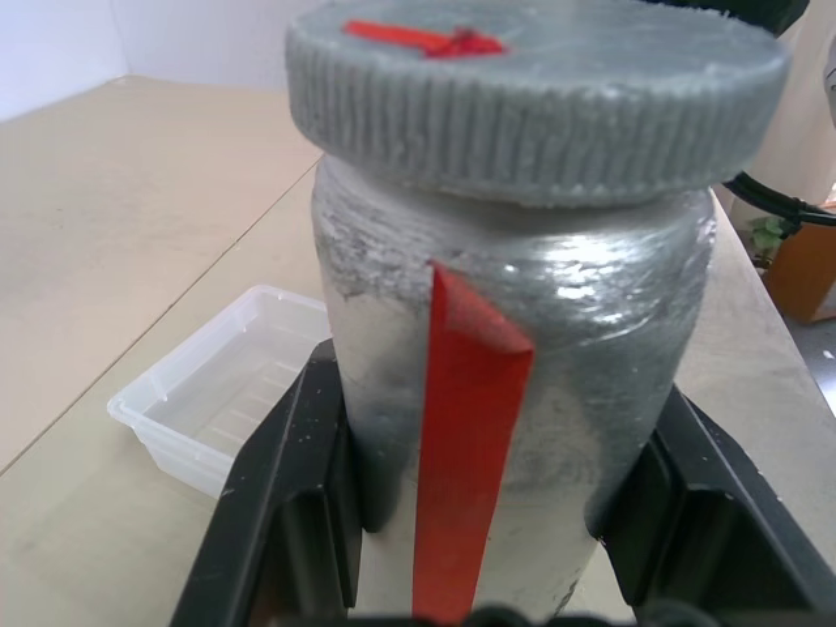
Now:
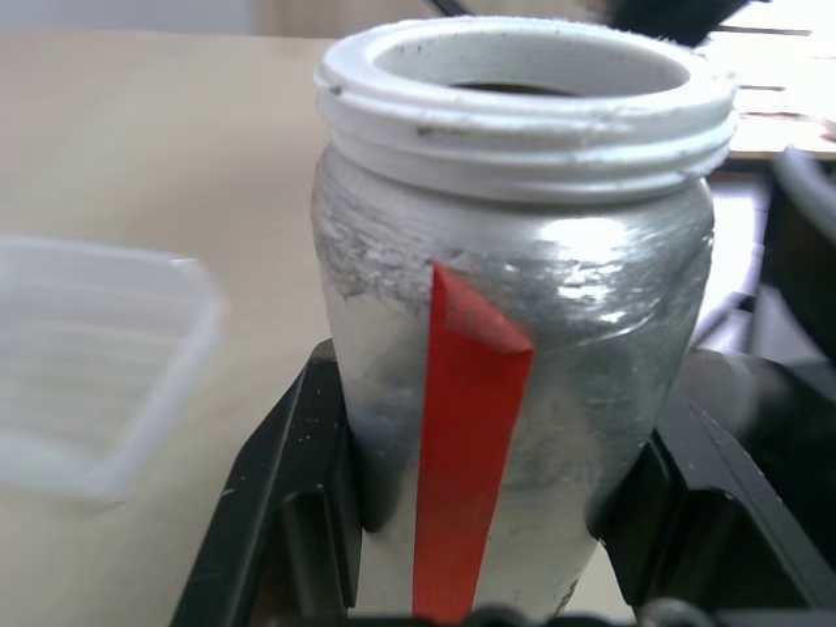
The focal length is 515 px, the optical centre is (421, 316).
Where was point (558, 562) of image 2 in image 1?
on the gripper
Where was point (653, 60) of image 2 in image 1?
out of view
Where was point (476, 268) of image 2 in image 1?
moved
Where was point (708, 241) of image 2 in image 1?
on the gripper
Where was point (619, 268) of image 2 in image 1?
moved
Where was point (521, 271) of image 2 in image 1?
moved
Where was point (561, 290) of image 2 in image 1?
moved
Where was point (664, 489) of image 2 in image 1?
on the gripper
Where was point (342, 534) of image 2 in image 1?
on the gripper
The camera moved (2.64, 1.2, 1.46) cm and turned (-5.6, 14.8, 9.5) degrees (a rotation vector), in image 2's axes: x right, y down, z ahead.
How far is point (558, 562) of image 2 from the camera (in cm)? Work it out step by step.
Same point in image 1: it moves with the camera, so can't triangulate
Depth ≈ 7.5 cm
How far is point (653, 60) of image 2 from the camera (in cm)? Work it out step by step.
Same point in image 1: out of view, so can't triangulate
Depth ≈ 6.1 cm
